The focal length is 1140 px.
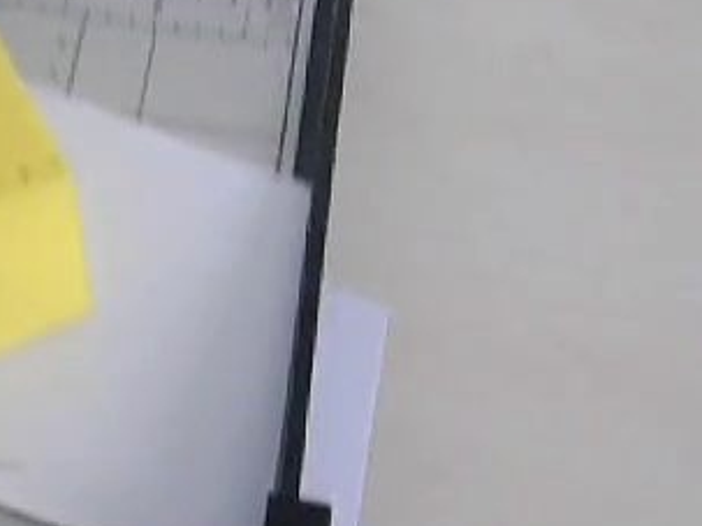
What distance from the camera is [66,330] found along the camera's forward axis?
28.3 cm

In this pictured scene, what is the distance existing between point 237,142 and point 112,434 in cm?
9.0

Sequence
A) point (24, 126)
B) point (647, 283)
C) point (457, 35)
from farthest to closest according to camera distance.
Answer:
point (457, 35)
point (647, 283)
point (24, 126)

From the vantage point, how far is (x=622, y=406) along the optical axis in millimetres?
335

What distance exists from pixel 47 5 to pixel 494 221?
148 mm

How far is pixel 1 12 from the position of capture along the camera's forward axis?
325 mm

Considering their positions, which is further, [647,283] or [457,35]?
[457,35]

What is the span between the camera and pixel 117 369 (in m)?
0.280

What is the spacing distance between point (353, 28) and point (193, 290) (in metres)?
0.134

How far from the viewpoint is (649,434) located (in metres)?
0.332

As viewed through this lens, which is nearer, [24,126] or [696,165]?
[24,126]

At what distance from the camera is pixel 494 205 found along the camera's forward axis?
0.362m

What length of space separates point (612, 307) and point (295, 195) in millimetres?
106

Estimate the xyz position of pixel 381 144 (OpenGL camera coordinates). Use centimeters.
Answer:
(0.9, 3.7, -36.7)

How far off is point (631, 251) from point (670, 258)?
12 mm

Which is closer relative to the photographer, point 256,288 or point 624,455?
point 256,288

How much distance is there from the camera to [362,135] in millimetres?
368

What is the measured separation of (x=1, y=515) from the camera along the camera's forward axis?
10.25 inches

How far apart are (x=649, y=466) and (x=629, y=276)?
0.197 ft

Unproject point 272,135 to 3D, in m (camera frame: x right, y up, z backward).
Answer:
(-0.022, 0.035, -0.317)

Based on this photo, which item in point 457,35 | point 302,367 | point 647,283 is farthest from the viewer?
point 457,35

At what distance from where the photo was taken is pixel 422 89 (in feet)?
1.244

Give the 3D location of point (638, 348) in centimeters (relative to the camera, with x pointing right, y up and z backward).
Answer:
(8.4, -2.6, -34.5)
